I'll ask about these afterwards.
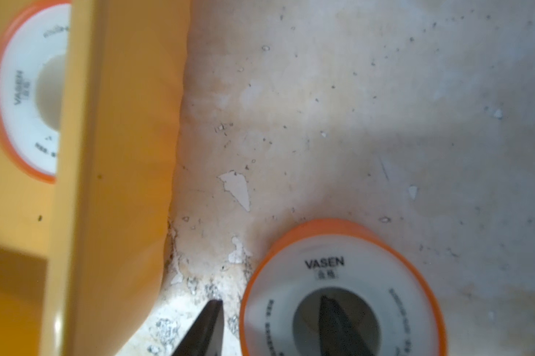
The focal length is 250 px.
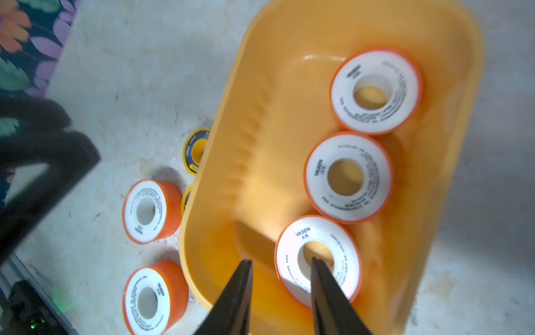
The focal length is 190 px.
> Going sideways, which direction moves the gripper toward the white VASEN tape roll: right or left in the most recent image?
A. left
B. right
B
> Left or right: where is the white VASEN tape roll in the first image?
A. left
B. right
A
